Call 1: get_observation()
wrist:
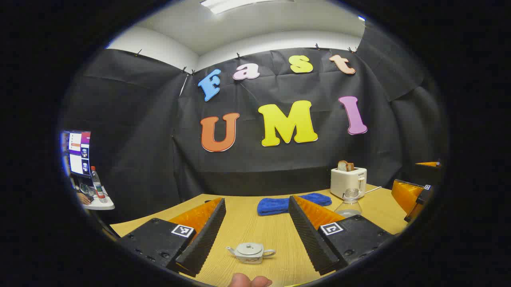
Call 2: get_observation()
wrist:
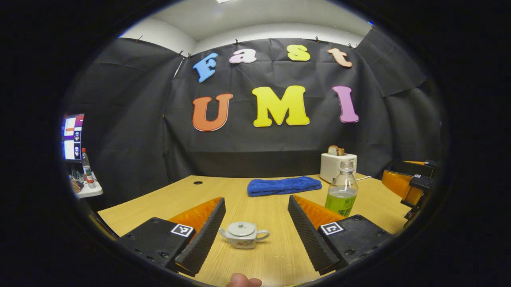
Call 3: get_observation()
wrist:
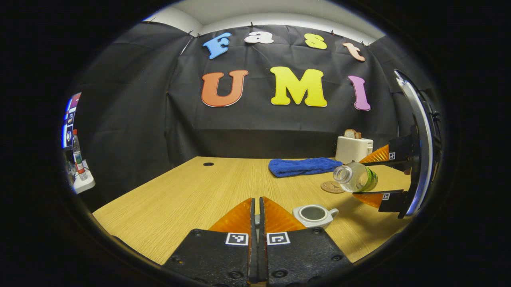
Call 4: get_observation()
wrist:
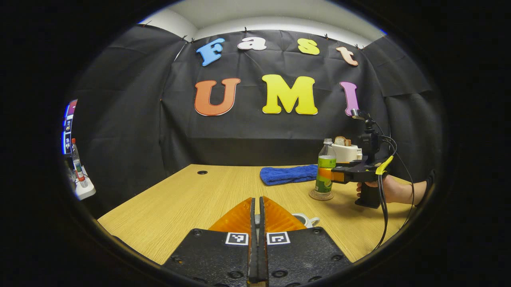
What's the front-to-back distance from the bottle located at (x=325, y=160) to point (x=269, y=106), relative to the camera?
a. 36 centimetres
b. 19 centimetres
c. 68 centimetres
a. 36 centimetres

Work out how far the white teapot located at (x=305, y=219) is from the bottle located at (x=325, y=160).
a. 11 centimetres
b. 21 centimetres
b. 21 centimetres

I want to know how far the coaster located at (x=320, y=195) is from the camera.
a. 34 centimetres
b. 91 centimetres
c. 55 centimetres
a. 34 centimetres

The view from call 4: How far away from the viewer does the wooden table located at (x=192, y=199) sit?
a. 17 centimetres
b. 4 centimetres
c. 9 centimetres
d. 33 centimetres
d. 33 centimetres

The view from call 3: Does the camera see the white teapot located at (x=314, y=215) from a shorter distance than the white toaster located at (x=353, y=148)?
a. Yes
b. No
a. Yes

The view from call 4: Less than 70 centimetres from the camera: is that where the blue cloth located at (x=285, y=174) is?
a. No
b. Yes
b. Yes

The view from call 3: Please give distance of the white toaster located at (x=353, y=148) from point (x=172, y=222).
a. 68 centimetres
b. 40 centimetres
a. 68 centimetres

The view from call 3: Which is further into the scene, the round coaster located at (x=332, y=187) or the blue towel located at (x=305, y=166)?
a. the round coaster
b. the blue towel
b. the blue towel

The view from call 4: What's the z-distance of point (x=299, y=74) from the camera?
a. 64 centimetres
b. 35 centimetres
a. 64 centimetres

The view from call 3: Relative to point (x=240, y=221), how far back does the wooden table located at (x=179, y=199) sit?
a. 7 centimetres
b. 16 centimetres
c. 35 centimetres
b. 16 centimetres

